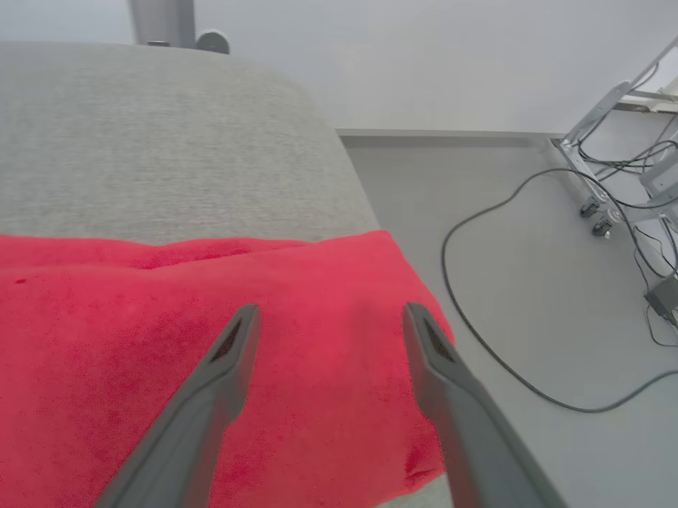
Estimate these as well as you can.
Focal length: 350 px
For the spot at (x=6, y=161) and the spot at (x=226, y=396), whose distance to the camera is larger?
The spot at (x=6, y=161).
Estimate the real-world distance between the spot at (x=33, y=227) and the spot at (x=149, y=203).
2.6 inches.
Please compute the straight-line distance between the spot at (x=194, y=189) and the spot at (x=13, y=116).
5.6 inches.
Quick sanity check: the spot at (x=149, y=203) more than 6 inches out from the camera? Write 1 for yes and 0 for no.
1
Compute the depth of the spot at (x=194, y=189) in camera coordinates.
9.6 inches.
